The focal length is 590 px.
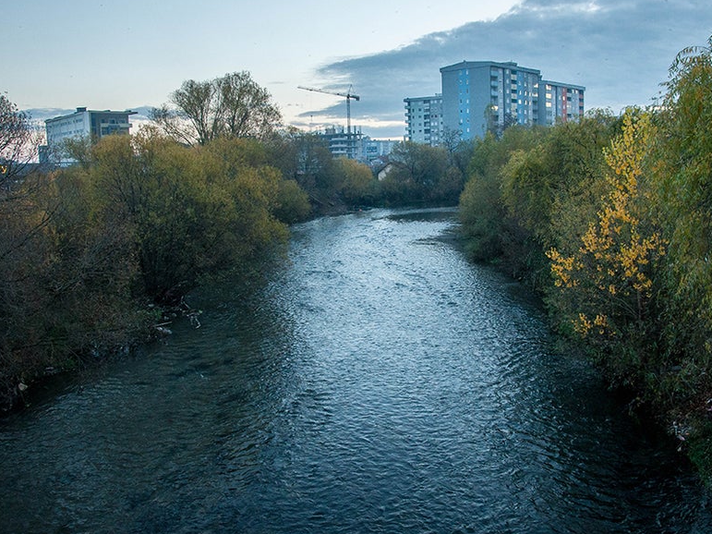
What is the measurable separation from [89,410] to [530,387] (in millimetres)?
13517

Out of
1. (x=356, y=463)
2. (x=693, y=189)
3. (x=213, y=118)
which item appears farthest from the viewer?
(x=213, y=118)

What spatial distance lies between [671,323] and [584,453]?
4.01m

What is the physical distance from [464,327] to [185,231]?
1435cm

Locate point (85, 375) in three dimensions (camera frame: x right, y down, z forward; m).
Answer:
(-9.42, 3.78, 20.97)

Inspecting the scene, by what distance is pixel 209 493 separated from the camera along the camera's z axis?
13.4 m

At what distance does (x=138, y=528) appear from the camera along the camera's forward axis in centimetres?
1225

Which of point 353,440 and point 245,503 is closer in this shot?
point 245,503

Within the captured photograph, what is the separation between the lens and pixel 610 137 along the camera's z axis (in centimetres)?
2635

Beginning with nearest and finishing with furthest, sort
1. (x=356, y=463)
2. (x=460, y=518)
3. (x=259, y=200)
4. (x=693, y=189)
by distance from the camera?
(x=693, y=189)
(x=460, y=518)
(x=356, y=463)
(x=259, y=200)

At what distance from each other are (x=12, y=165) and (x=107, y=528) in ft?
42.7

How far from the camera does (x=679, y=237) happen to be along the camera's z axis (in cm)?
1021

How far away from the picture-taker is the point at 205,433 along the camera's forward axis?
16309 millimetres

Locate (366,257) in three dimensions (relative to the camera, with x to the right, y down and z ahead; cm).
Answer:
(78, -72, 4335)

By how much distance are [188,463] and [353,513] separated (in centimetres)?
463

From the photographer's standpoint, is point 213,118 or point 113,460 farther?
point 213,118

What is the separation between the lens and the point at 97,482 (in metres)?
14.0

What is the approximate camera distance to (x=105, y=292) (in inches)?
930

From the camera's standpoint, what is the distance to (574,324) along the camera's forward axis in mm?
17123

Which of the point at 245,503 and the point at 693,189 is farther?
the point at 245,503

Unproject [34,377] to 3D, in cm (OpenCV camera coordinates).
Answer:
(-1086, 373, 2044)

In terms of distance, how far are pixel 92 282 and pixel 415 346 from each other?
41.3 feet

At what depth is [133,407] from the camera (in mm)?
18137
